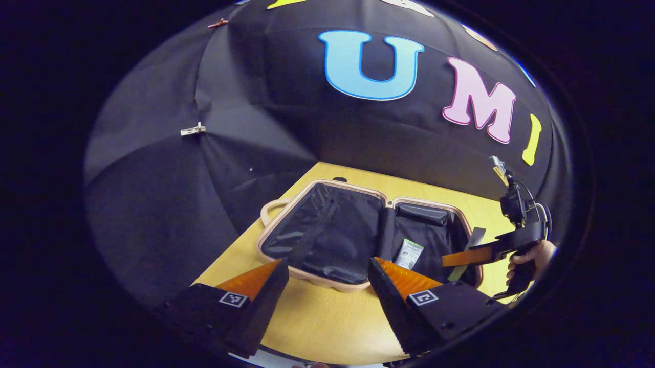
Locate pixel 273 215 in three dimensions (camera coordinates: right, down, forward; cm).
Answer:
(-13.9, 8.4, 40.2)

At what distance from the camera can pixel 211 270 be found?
23.8cm

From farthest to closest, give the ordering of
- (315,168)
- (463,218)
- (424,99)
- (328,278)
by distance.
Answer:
(315,168) → (424,99) → (463,218) → (328,278)

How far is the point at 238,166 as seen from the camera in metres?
0.58

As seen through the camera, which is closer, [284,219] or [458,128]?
[284,219]

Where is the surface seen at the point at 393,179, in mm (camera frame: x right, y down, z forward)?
(290, -37, 663)

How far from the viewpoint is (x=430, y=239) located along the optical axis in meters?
0.35

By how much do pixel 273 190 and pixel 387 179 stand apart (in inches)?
19.99

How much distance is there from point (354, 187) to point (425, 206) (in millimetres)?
219

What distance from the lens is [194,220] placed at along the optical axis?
16.75 inches

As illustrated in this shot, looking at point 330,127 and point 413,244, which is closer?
point 413,244

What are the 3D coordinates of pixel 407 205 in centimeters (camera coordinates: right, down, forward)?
(22.8, 5.7, 41.9)

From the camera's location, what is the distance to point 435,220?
38.9 cm

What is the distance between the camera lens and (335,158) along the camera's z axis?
2.265ft

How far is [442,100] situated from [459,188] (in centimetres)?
45.4

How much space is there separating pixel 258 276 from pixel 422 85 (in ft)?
2.00

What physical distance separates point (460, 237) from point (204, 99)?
0.94 m

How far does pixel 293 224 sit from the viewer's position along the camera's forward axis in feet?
1.10

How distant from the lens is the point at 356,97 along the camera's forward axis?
0.44m

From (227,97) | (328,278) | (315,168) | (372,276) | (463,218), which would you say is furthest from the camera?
(315,168)

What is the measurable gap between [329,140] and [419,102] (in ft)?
1.23

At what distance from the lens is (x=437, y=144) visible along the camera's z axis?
0.48 meters

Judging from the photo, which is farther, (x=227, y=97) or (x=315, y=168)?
(x=315, y=168)
